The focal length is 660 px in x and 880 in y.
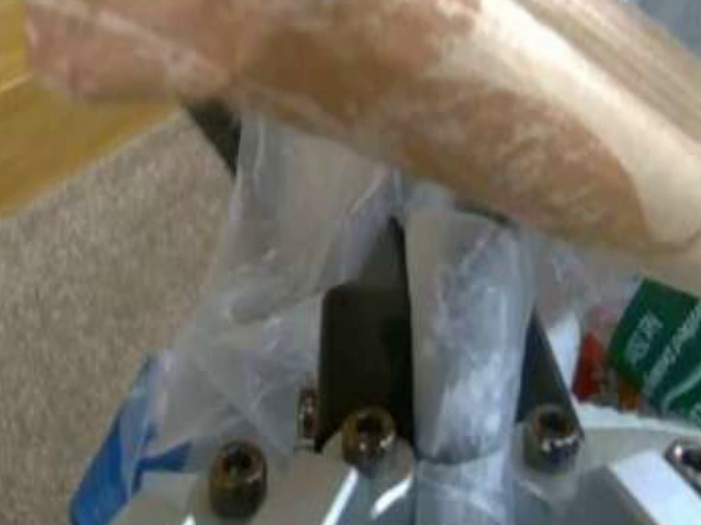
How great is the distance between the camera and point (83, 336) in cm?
44.2

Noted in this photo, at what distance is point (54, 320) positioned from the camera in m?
0.441

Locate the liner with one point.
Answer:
(459,301)

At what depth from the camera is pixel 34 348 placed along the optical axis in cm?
42.7

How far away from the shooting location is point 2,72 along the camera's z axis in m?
0.404
